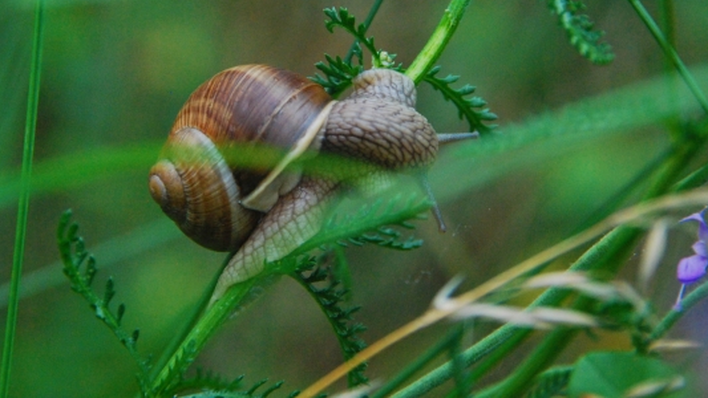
the snail at [295, 134] width across - 3.5 centimeters.
distance from the snail at [295, 134] to the snail shell at [227, 128] - 1.3 centimeters.
the snail shell at [227, 128] distance from lens - 21.1 centimeters.
estimated depth of the snail at [295, 134] - 21.2 centimeters.
